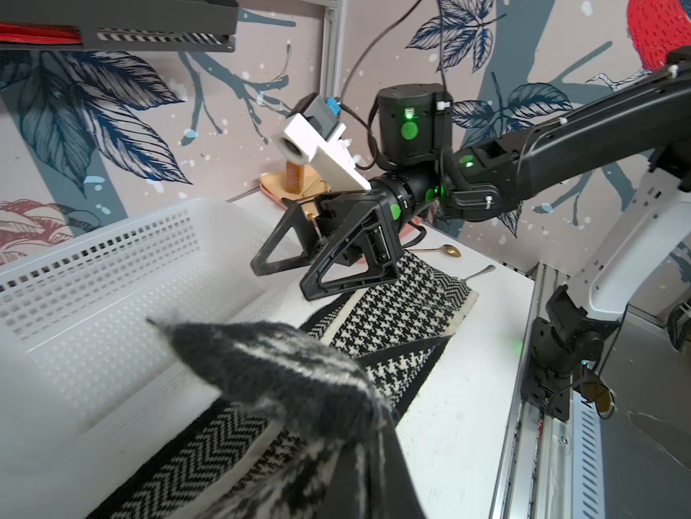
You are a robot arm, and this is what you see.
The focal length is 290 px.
**Question:** Would you say the point at (499, 266) sits under 44 centimeters away from the camera?
A) Yes
B) No
**Answer:** B

**Question:** I'm trying to tell which is farther from the camera, the point at (590, 47) or the point at (566, 432).
A) the point at (566, 432)
B) the point at (590, 47)
**Answer:** B

**Question:** please estimate depth for the point at (426, 448)
A) 24.7 centimeters
B) 38.4 centimeters
C) 59.8 centimeters
D) 92.9 centimeters
**Answer:** B

**Question:** The point at (556, 339) is how far from the point at (566, 432)?
A) 12.8 centimeters
B) 20.2 centimeters
**Answer:** A

**Question:** Camera distance of the point at (67, 141)?
A) 31.3 centimeters
B) 50.0 centimeters
**Answer:** B

**Question:** Camera-to-point at (474, 361) range?
A) 22.4 centimeters
B) 49.2 centimeters
**Answer:** B

